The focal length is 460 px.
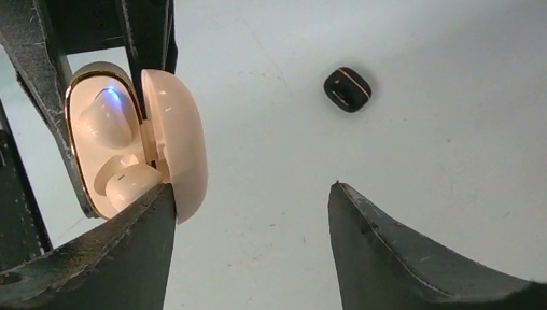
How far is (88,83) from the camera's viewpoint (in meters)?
0.141

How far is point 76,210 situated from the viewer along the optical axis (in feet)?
1.609

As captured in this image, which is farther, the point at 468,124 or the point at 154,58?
the point at 468,124

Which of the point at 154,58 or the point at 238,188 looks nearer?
the point at 154,58

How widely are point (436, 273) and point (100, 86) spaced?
11.0 centimetres

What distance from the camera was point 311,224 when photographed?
1.685 ft

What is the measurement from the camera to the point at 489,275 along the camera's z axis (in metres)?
0.080

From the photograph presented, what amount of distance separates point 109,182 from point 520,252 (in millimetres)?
514

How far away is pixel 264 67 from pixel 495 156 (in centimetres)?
29.6

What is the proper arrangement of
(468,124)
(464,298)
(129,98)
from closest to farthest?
(464,298), (129,98), (468,124)

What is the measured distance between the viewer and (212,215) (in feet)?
1.655

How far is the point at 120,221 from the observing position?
0.107 m

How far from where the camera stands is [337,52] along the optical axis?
578 mm

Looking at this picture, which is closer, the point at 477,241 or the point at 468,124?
the point at 477,241

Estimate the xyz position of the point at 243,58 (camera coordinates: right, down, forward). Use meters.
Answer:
(-0.037, -0.118, 0.561)

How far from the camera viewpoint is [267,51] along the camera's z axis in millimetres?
567

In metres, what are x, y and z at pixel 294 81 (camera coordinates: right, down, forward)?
(0.025, -0.090, 0.560)

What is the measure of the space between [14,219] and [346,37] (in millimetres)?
438

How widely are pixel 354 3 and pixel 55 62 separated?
0.508m

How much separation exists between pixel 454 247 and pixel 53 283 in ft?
1.697

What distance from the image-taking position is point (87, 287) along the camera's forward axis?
7.1cm

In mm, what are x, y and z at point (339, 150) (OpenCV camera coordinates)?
(76, -6, 542)

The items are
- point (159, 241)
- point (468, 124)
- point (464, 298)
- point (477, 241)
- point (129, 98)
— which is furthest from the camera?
point (468, 124)
